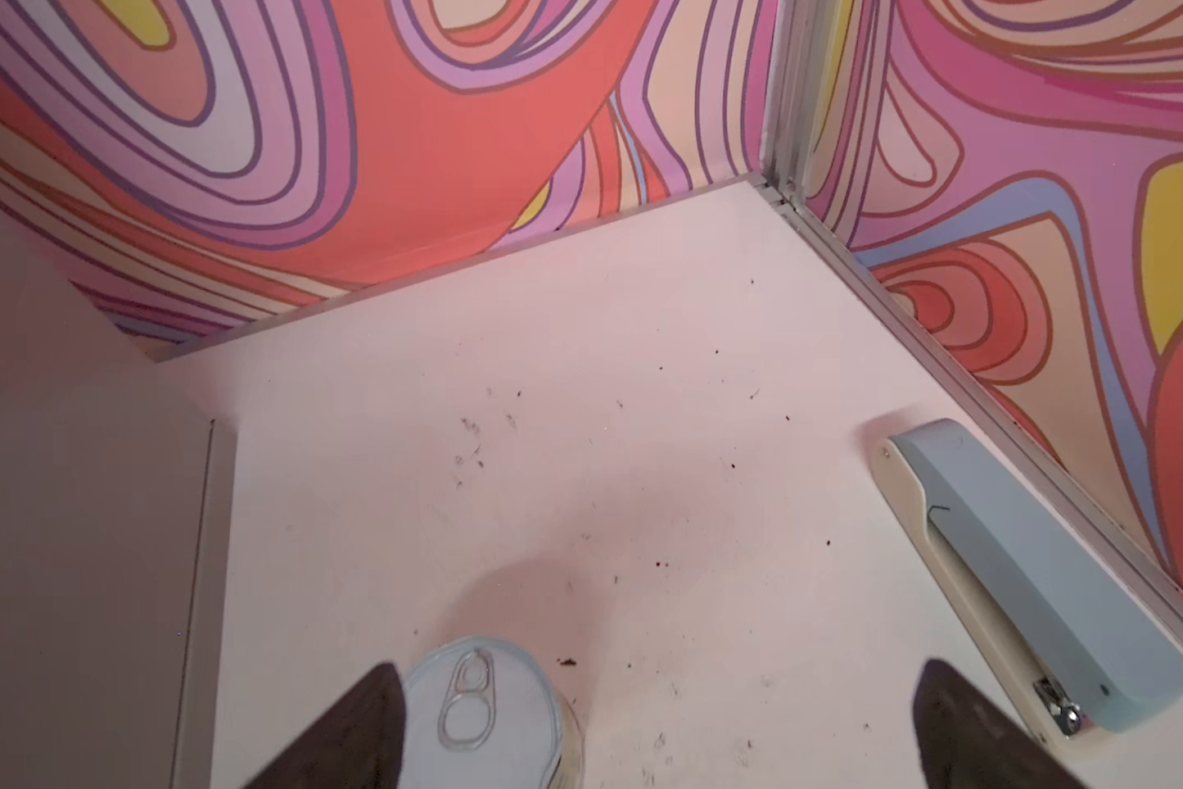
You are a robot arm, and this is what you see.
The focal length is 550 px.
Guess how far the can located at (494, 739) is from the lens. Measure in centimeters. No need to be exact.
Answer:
21 cm
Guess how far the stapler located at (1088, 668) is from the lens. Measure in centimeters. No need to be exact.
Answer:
22 cm
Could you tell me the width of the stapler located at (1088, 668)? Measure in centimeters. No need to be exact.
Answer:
6 cm
